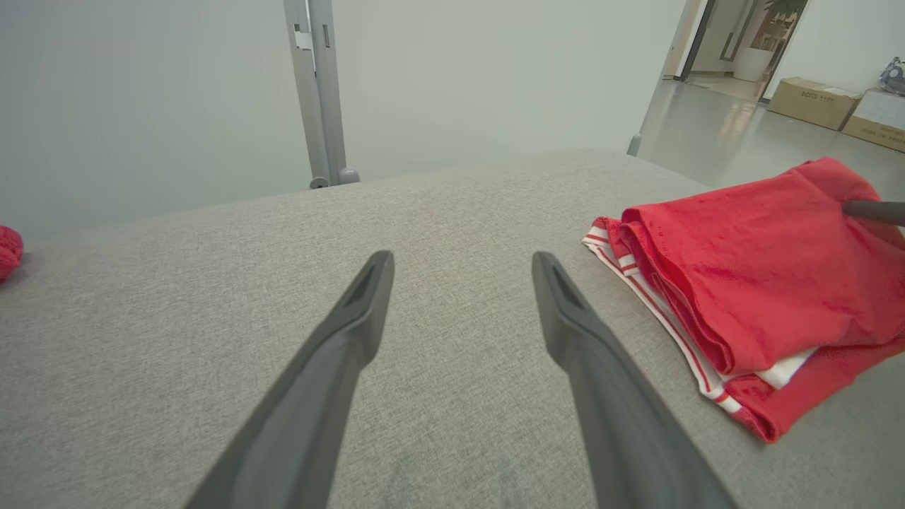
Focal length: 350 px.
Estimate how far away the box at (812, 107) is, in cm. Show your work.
Real size ~ 27.6 cm
Edge pixels: (809, 121), (819, 83)
Size in the image = sqrt((819 - 809)**2 + (121 - 83)**2) = 39 px
Distance = focal length * real size / size in the image = 350 * 27.6 / 39 = 247.7 cm
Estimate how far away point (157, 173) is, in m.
0.551
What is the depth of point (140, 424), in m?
0.158
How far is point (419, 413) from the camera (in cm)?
17.6
